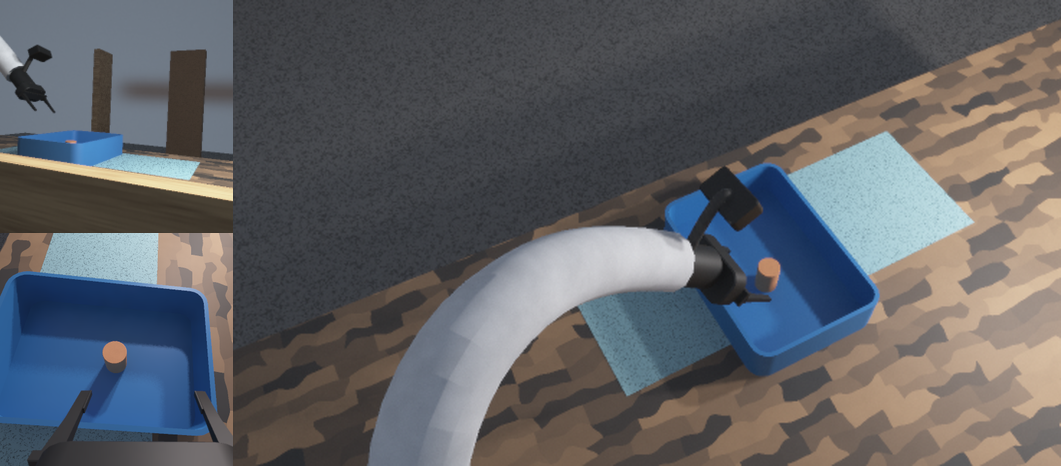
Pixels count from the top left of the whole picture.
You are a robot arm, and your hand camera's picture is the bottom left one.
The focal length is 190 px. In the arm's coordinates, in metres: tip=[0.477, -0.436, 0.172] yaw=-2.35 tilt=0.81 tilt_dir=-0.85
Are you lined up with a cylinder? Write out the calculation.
Cylinder: at (115, 357)
Where the gripper would land, going straight down: (135, 409)
Gap right in the picture ~ -0.030 m
Gap up in the picture ~ 0.060 m
Picture right, in the arm's axes = (cos(yaw), sin(yaw)) = (cos(-2.35), sin(-2.35)) = (-0.703, -0.711)
Picture up, in the arm's axes = (-sin(yaw), cos(yaw)) = (0.711, -0.703)
Move = gap right * picture right + gap up * picture up = -0.030 * (-0.703, -0.711) + 0.060 * (0.711, -0.703) = (0.064, -0.021) m
New position = tip + move = (0.477, -0.436) + (0.064, -0.021) = (0.541, -0.457) m
Distance to move = sqrt(0.064**2 + (-0.021)**2) = 0.067 m
Lined up (within 0.02 m)? 0.067 >= 0.02, so no
